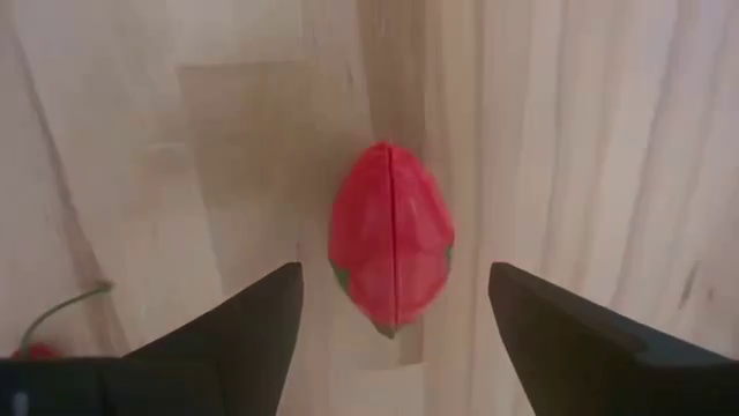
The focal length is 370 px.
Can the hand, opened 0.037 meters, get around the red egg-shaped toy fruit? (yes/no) No
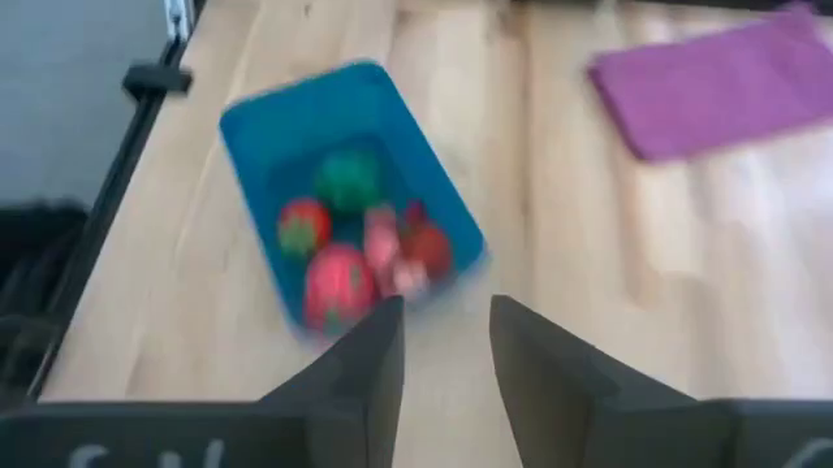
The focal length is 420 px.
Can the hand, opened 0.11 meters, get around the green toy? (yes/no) Yes
